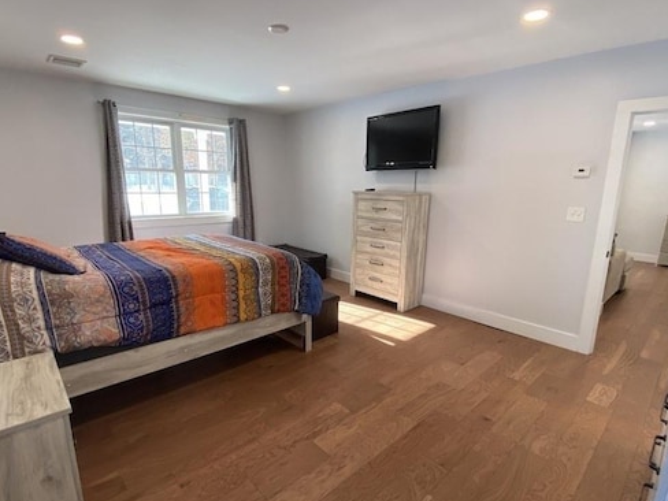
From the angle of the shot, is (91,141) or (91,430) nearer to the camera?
(91,430)

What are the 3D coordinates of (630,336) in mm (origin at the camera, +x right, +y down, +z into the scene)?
(2783, 805, 3306)

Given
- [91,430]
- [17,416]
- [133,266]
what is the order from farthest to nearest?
[133,266], [91,430], [17,416]

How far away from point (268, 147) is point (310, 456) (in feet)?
15.4

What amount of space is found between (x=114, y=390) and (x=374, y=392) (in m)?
1.73

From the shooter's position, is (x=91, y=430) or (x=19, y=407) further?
(x=91, y=430)

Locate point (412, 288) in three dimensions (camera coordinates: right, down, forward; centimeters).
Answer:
(88, 42, 397)

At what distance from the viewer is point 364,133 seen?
4542 mm

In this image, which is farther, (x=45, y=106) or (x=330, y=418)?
(x=45, y=106)

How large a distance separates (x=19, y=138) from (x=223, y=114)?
7.37ft

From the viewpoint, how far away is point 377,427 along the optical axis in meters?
2.04

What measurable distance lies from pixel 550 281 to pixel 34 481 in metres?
3.57

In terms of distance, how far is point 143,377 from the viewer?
255cm

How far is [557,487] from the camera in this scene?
1.65 metres

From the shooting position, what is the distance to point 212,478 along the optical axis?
168 cm

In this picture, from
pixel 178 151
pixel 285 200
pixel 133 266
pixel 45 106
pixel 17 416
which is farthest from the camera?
pixel 285 200

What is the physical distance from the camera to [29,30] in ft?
8.48

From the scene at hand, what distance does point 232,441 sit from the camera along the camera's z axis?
1920 mm

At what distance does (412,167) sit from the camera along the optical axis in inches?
154

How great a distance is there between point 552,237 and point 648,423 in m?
1.54

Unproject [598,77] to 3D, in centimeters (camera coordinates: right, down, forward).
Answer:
(203, -133, 275)

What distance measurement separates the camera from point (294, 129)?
5.54 m

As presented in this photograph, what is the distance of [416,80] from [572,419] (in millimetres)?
3194
